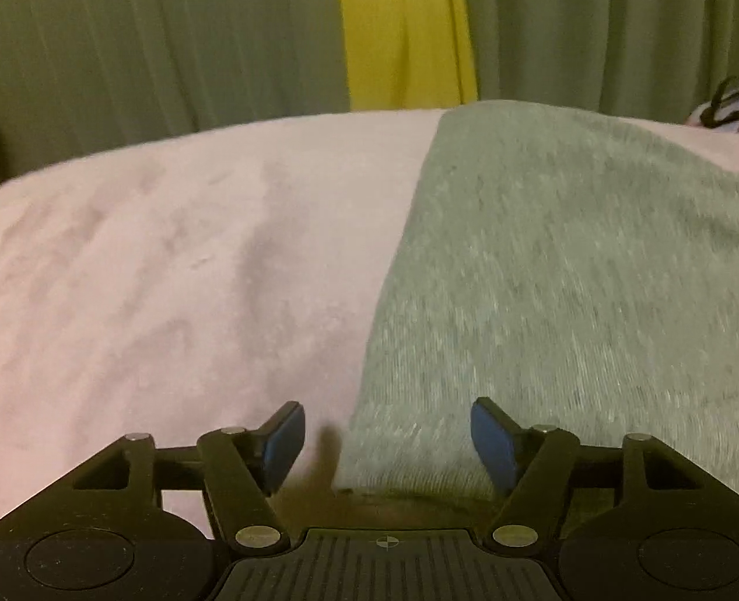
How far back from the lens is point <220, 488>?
7.6 cm
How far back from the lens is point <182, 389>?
22.5 cm
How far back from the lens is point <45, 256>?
34.1 cm
